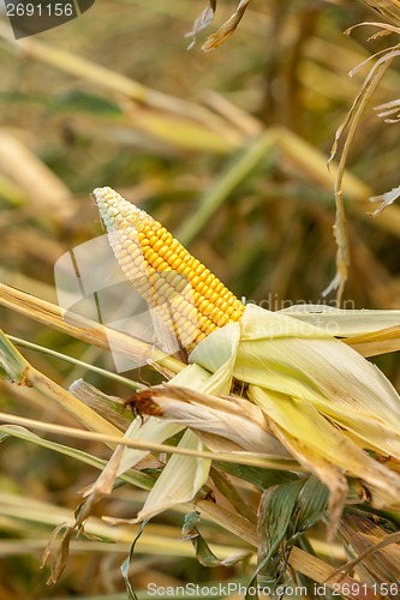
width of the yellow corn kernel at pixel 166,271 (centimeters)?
4.2 centimeters, roughly.
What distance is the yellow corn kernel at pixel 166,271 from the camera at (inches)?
Maybe 31.5 inches.
